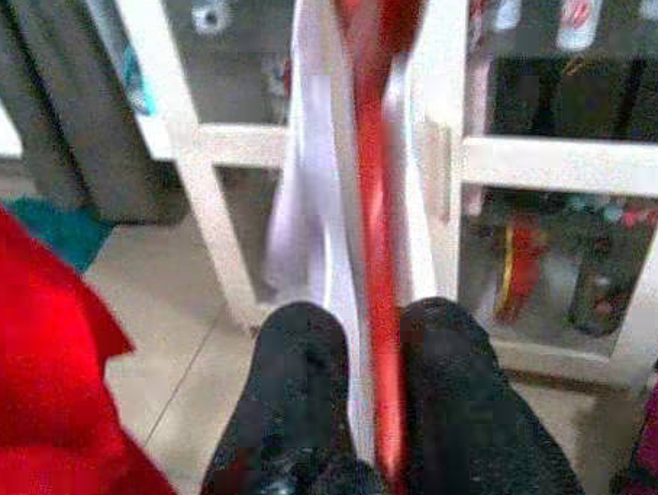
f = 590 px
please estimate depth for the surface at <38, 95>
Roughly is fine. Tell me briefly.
Roughly 111 cm.

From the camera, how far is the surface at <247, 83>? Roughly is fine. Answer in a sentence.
It's about 78 cm away.

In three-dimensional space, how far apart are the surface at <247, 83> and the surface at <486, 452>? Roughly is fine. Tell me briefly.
Looks like 77 cm.

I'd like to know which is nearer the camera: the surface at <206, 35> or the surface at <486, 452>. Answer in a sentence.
The surface at <486, 452> is in front.

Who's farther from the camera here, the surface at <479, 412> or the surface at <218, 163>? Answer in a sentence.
The surface at <218, 163> is the farther one.

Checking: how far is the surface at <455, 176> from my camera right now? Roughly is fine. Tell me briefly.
69 cm from the camera.

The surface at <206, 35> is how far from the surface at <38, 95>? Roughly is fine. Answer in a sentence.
It comes to 53 cm.

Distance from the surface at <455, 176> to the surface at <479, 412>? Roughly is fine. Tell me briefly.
64 cm or so.

